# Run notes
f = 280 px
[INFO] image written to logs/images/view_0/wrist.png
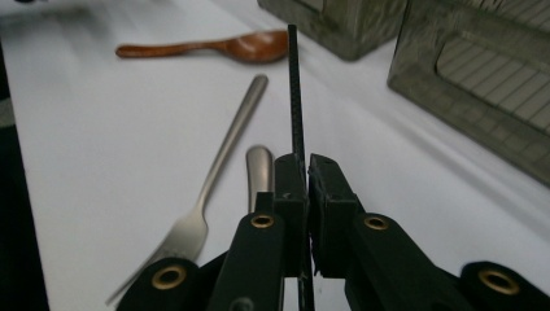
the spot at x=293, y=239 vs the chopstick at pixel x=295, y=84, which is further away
chopstick at pixel x=295, y=84
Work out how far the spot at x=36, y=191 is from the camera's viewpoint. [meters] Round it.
0.20
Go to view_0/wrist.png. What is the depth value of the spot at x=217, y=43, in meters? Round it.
0.26
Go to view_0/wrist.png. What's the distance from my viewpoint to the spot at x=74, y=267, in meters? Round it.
0.16
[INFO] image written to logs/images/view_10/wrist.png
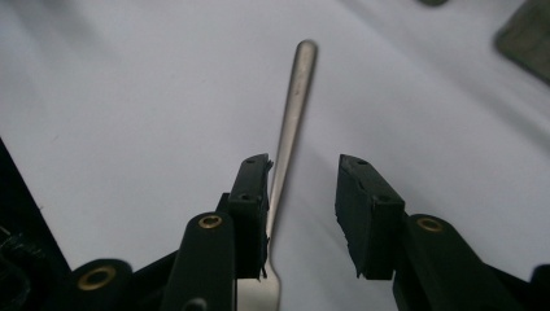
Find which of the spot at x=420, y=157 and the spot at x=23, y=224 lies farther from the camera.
spot at x=23, y=224
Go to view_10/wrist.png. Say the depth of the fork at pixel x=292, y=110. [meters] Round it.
0.16
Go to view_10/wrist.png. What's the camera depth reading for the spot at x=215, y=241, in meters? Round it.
0.06
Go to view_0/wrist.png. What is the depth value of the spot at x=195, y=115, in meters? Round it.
0.23
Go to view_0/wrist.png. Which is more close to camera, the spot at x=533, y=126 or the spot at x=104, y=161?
spot at x=533, y=126
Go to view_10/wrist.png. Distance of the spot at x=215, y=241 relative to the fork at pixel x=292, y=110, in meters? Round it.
0.11
